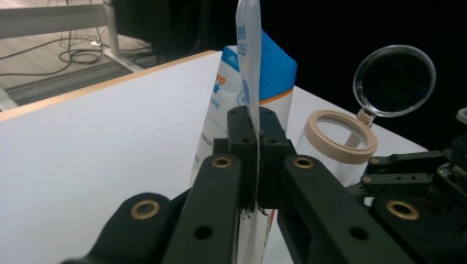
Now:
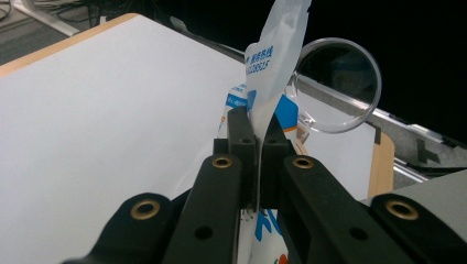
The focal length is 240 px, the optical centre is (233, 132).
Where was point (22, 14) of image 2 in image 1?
[108, 59]
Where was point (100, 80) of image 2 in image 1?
[197, 88]
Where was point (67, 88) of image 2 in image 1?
[175, 90]
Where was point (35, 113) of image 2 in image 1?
[155, 103]
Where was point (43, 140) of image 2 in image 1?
[161, 119]
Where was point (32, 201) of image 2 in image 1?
[157, 155]
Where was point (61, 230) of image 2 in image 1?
[177, 175]
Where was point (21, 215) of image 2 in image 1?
[151, 161]
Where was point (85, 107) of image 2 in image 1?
[188, 103]
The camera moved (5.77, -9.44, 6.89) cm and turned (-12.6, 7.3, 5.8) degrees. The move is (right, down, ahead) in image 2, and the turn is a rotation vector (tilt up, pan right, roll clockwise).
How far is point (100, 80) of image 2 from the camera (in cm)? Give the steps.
Same point in image 1: (197, 88)
Lens distortion: small
Corrected for the turn = (197, 88) rotated by (12.6, -7.3, -5.8) degrees = (154, 34)
Shift in x = 154 - 100 = 54 px
Pixels from centre = 154 - 233 = -79 px
Depth = (focal length * move right - pixels from centre * move ahead) / shift = (240 * 5.77 - (-79) * 6.89) / 54 = (1384.8 - (-544.31)) / 54 = 1929.11 / 54 = 35.7 cm
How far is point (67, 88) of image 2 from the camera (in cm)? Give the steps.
Same point in image 1: (175, 90)
Lens distortion: small
Corrected for the turn = (175, 90) rotated by (12.6, -7.3, -5.8) degrees = (129, 38)
Shift in x = 129 - 67 = 62 px
Pixels from centre = 129 - 233 = -104 px
Depth = (focal length * move right - pixels from centre * move ahead) / shift = (240 * 5.77 - (-104) * 6.89) / 62 = (1384.8 - (-716.56)) / 62 = 2101.36 / 62 = 33.9 cm
